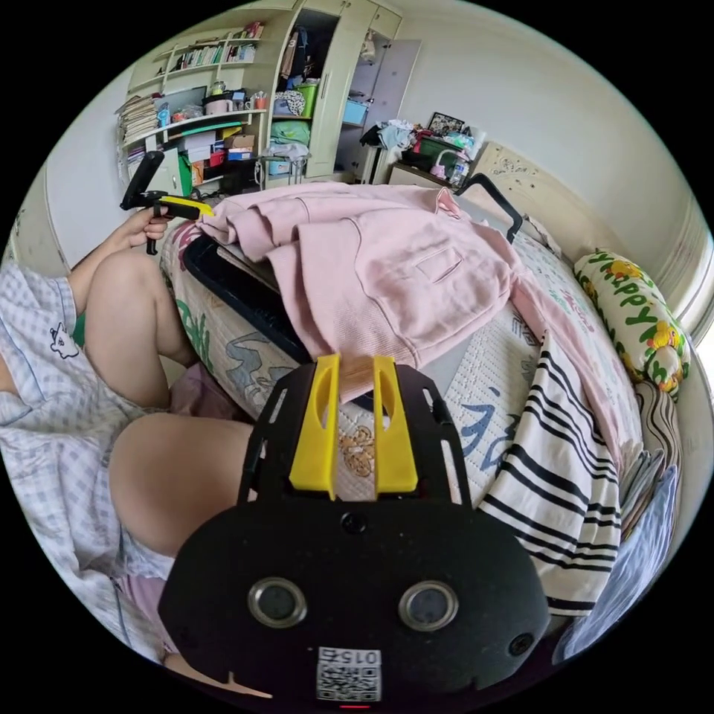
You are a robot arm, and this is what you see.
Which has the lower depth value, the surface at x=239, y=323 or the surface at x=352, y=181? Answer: surface at x=239, y=323
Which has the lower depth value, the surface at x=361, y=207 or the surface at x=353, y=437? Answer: surface at x=353, y=437
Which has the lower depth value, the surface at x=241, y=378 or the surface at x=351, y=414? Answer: surface at x=351, y=414
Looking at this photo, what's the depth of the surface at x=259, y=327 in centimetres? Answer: 20.3
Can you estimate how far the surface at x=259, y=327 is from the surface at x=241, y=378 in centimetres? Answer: 10.6
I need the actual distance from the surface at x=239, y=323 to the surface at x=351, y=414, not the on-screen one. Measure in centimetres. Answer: 18.0
